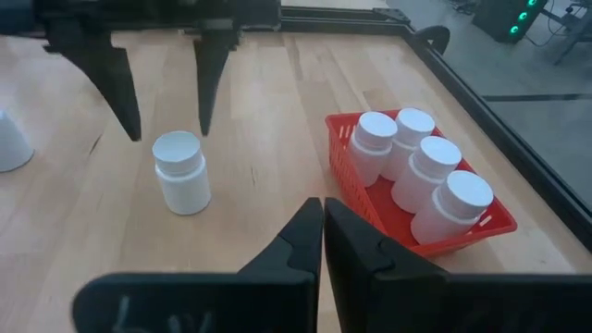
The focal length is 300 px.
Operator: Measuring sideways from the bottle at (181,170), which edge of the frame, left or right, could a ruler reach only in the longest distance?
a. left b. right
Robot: b
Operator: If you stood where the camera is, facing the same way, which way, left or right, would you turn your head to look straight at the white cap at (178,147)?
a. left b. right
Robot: a
